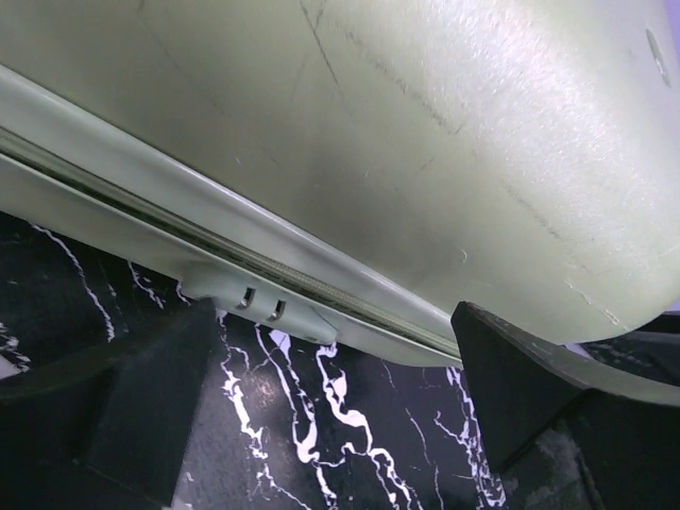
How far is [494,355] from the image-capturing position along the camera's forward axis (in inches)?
4.45

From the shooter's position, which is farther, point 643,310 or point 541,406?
point 643,310

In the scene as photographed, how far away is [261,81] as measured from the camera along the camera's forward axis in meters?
0.10

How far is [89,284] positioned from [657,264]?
0.28 metres

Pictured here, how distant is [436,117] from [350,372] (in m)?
0.24

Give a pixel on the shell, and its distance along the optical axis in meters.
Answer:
(425,137), 0.118 meters

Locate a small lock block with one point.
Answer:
(254, 303)

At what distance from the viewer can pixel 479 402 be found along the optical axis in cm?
12.4

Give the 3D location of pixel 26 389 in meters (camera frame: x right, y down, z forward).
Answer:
(-0.052, 0.021, 0.067)

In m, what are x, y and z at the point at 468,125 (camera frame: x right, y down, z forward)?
(0.036, -0.038, 0.118)

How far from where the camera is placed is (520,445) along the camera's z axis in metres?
0.10

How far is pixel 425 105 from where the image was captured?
111mm

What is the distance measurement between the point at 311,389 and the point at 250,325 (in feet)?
0.21

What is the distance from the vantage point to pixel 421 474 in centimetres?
34.4

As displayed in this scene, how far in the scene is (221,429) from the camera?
247mm

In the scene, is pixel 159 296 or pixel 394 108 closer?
pixel 394 108

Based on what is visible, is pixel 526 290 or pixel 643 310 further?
pixel 643 310

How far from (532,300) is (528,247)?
0.03 meters

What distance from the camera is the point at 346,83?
105 mm
